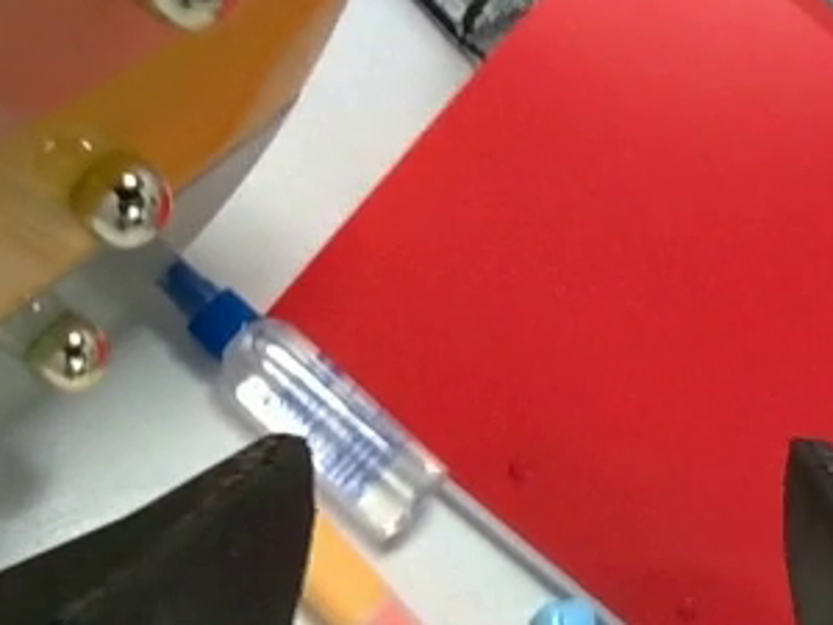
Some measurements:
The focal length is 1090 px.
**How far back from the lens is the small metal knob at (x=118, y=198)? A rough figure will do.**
10 inches.

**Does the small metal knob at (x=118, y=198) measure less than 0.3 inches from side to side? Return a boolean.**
False

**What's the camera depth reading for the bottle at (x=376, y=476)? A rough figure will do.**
16 inches.

